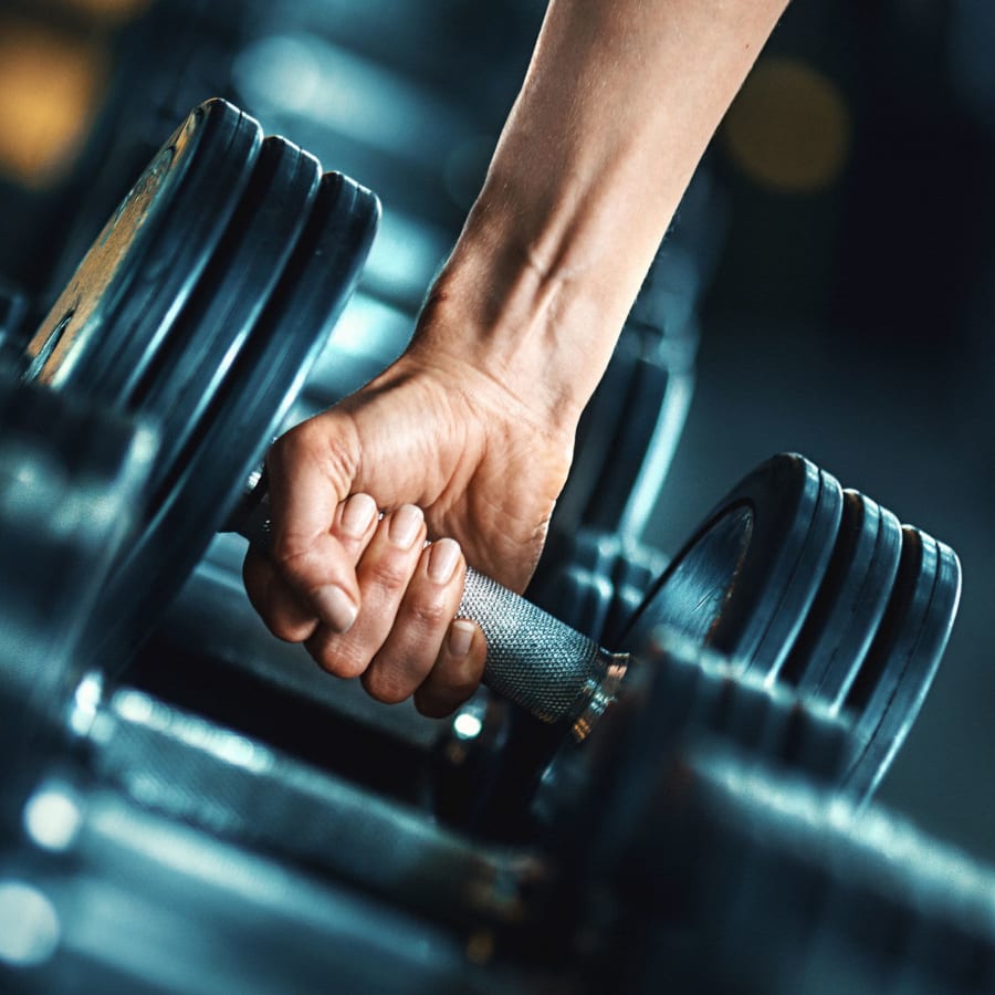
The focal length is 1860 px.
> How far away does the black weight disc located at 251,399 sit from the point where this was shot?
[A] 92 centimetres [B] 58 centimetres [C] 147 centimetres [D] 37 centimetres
B
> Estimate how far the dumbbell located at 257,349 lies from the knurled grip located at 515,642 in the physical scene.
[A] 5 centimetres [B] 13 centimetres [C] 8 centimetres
B
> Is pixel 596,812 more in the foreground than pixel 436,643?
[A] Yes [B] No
A
